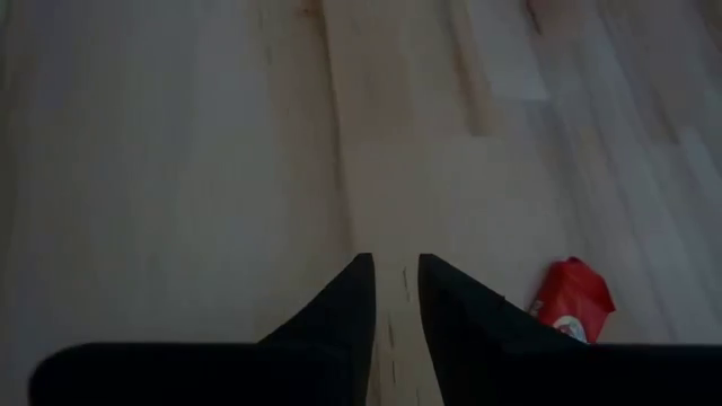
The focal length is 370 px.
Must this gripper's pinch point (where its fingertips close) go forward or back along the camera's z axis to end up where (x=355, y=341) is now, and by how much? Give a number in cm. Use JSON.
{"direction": "back", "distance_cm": 4.1}

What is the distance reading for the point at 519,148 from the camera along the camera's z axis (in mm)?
203

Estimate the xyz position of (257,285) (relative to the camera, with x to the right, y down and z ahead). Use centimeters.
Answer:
(-4.2, 3.1, 14.4)

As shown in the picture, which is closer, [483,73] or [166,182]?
[166,182]

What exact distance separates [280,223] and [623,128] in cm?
22.1

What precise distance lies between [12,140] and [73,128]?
2.0 centimetres

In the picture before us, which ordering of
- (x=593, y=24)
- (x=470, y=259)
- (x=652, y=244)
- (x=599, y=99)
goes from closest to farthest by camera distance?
(x=470, y=259), (x=652, y=244), (x=599, y=99), (x=593, y=24)

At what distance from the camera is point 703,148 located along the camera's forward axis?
24.5cm

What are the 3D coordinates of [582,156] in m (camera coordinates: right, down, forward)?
(0.127, -0.029, 0.213)

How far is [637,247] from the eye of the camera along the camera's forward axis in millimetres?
201

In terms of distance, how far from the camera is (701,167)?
0.237m

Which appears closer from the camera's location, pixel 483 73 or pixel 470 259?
pixel 470 259

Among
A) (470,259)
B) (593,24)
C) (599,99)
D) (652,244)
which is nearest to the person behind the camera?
(470,259)

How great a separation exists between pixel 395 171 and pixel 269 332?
0.091 metres

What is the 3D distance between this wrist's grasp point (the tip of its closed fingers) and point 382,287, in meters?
0.051

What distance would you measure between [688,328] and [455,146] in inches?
6.17

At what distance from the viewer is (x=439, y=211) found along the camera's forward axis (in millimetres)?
176

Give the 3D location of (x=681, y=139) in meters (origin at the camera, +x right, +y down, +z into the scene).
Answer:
(0.211, -0.045, 0.242)

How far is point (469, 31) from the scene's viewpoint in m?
0.224

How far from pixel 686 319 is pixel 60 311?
0.936 feet

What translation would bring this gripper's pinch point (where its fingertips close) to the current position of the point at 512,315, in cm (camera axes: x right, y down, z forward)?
(1.7, 0.2, -4.1)

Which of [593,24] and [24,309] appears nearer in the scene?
[24,309]

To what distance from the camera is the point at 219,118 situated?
16.3 centimetres

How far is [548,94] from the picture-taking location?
0.224 metres

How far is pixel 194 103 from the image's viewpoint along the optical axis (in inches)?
6.40

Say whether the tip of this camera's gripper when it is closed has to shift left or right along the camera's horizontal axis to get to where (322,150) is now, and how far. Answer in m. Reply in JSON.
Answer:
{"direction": "left", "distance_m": 0.031}

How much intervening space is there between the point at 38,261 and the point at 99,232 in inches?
0.79
